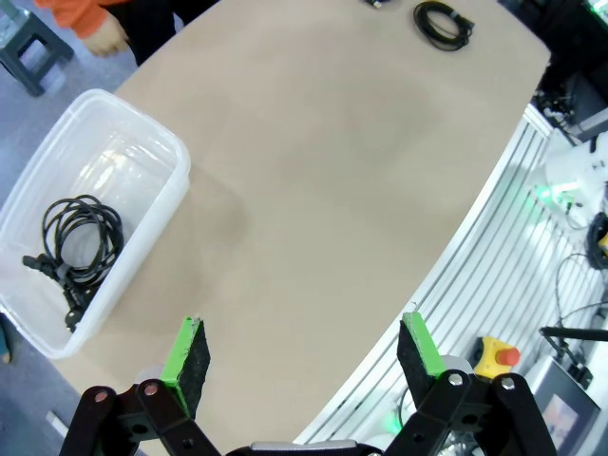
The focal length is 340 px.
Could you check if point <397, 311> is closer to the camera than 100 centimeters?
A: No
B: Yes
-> B
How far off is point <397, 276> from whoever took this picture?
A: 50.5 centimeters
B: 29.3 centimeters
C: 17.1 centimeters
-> A
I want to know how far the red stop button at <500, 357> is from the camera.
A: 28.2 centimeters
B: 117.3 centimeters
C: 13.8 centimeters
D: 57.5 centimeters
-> D
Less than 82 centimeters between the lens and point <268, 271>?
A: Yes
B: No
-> A
